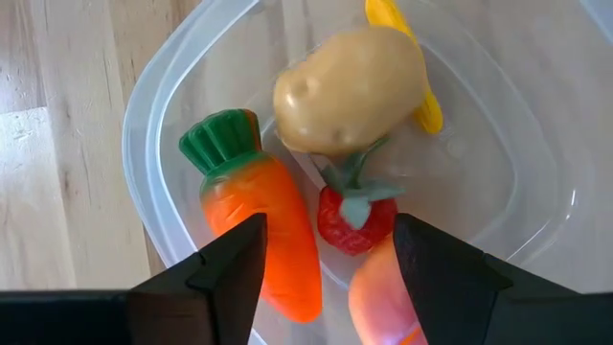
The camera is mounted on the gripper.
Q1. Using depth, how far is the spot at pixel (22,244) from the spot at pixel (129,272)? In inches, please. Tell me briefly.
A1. I get 2.6 in.

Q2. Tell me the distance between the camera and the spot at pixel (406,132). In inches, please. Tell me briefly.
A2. Maybe 5.6 in.

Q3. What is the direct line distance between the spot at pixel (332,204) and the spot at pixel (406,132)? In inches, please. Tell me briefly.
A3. roughly 2.0 in

